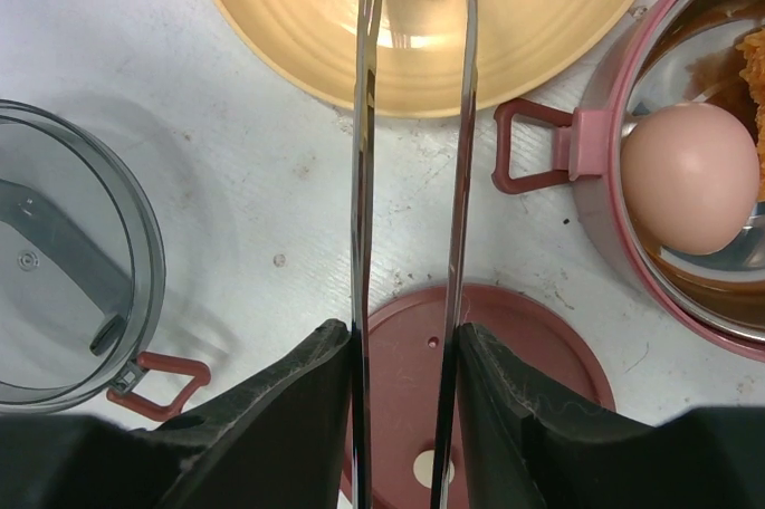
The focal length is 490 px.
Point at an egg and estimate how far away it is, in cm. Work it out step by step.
Position in the image: (689, 164)
Opposite edges: (690, 103), (690, 253)
Apparent span = 253 − 103 = 150 px
True span ≈ 5.7 cm
Distance from the camera = focal length × true span / apparent span = 490 × 5.7 / 150 = 18.6 cm
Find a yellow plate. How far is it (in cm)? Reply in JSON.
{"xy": [538, 32], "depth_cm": 19.8}
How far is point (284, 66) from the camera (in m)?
0.203
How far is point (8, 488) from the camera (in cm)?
3.0
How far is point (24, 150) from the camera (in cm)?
24.5
